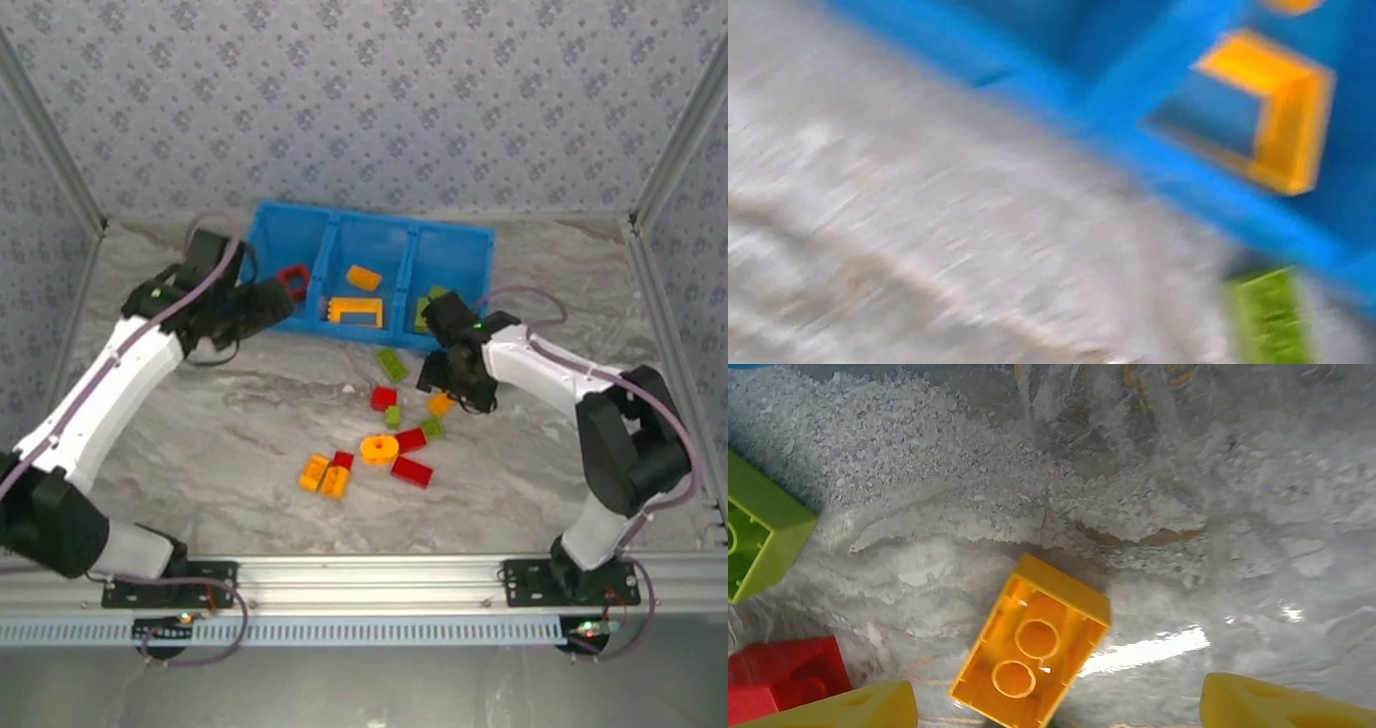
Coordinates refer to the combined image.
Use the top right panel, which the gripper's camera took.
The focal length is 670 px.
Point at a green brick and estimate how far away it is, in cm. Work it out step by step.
Pixel: (1273, 330)
Edges: (1236, 340), (1305, 325)
Apparent size = sqrt((1305 - 1236)^2 + (340 - 325)^2) = 71 px
Actual size: about 3.7 cm
Distance from the camera = focal length * actual size / apparent size = 670 * 3.7 / 71 = 34.9 cm
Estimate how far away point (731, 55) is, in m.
0.268
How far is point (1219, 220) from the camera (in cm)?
33.3
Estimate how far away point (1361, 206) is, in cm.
32.7
